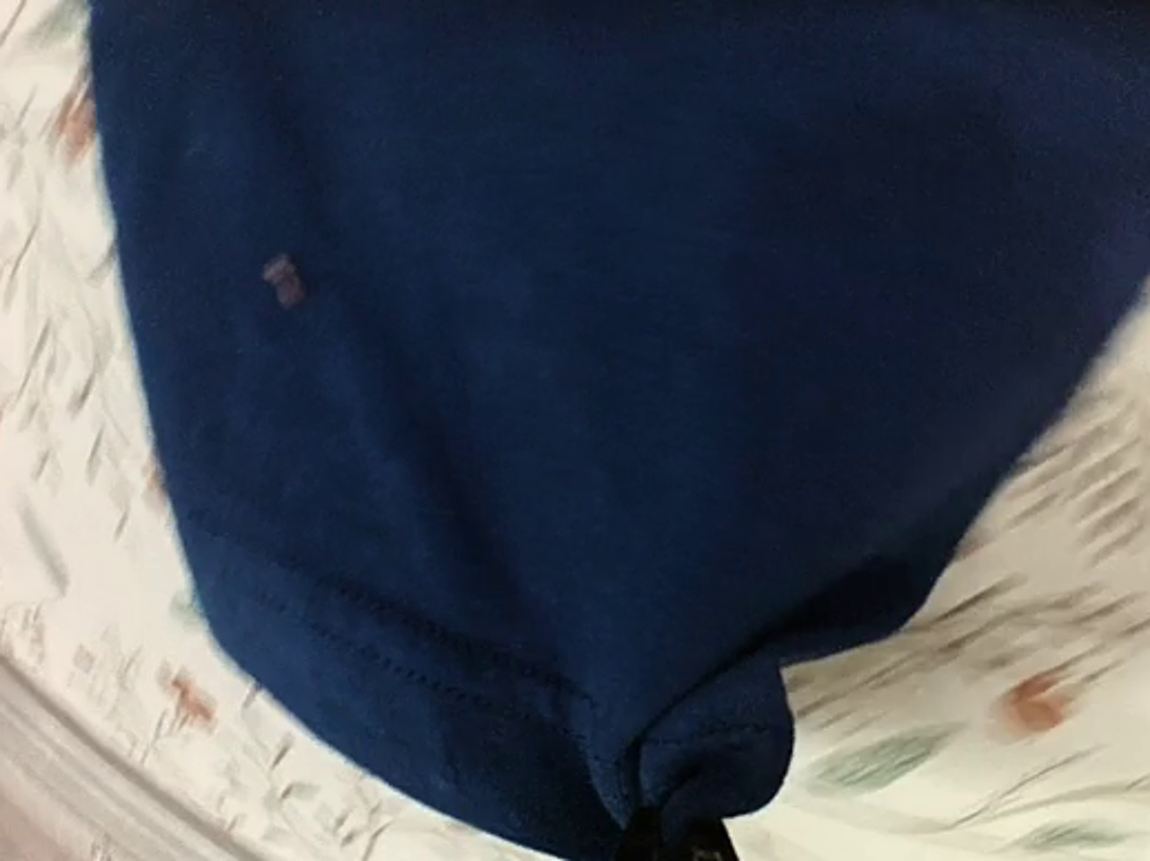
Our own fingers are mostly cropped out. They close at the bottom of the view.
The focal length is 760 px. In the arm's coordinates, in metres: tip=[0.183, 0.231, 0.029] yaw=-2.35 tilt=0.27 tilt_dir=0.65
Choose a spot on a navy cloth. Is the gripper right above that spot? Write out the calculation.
Navy cloth: pixel (704, 247)
Spot straight below the gripper: (698, 775)
Gap right in the image: about 0.000 m
Gap up in the image: about 0.073 m
Image right, in the arm's axes = (cos(yaw), sin(yaw)) = (cos(-2.35), sin(-2.35)) = (-0.703, -0.711)
Image up, in the arm's axes = (-sin(yaw), cos(yaw)) = (0.711, -0.703)
Move = gap right * image right + gap up * image up = 0.000 * (-0.703, -0.711) + 0.073 * (0.711, -0.703) = (0.052, -0.051) m
Target = tip + move = (0.183, 0.231) + (0.052, -0.051) = (0.235, 0.180) m
Length of the move = sqrt(0.052^2 + (-0.051)^2) = 0.073 m
Lined up (within 0.02 m)? 0.073 >= 0.02, so no
